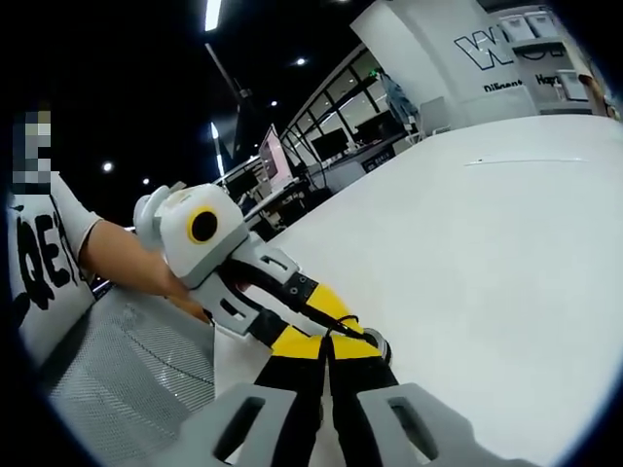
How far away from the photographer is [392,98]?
1.699 meters

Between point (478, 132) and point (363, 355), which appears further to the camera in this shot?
point (478, 132)

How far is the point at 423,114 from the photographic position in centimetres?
160.3

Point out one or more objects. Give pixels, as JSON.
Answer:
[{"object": "thin black rubber ring", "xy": [347, 317]}]

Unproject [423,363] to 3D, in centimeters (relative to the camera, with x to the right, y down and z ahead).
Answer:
(7.0, 8.3, 10.9)

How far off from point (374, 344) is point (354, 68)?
3689 millimetres

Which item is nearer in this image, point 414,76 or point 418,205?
point 418,205

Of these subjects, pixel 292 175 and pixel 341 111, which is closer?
pixel 292 175

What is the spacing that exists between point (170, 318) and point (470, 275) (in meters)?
0.398

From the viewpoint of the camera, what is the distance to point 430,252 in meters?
0.205

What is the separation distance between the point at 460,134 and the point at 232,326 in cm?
95.8

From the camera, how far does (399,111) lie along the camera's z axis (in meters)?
1.728

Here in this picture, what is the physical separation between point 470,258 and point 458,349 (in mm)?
97

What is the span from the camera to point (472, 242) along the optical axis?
17.4cm

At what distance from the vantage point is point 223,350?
0.242 m

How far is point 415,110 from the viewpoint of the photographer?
1659 millimetres

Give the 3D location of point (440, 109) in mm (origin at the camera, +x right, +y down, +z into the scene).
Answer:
(1236, -1344, 1531)

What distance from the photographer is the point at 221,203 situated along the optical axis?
0.482ft
